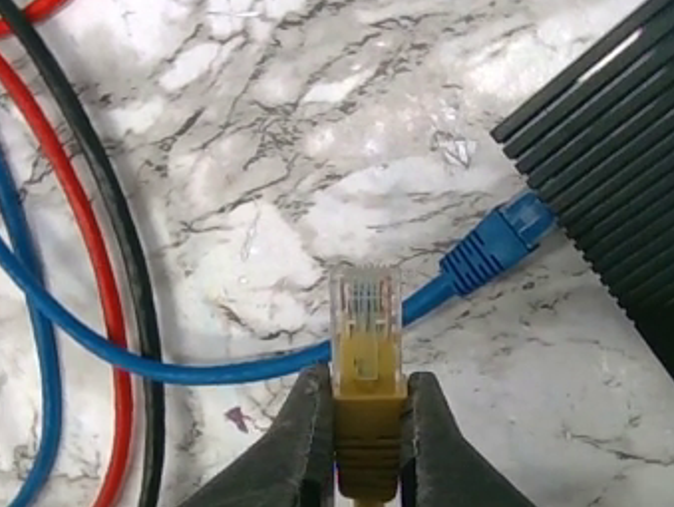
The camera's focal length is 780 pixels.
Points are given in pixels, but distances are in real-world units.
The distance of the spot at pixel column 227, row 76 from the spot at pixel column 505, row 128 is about 10 centimeters.
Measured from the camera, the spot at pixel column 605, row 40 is 15 centimeters away.
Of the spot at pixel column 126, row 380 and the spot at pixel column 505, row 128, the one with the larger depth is the spot at pixel column 126, row 380.
